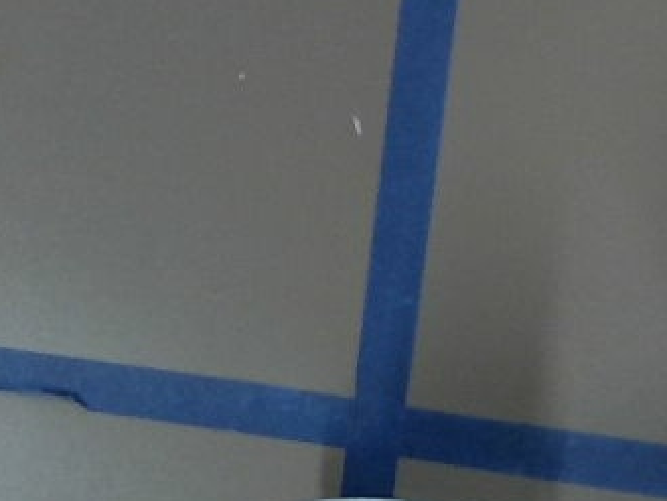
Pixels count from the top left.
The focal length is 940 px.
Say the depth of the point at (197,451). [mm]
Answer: approximately 177mm
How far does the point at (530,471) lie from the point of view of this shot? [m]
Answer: approximately 0.171m
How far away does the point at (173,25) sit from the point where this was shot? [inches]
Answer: approximately 6.9in
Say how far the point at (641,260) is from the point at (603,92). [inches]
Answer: approximately 1.2in
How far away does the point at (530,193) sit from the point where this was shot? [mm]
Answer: approximately 169mm
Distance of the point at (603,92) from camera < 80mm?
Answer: no
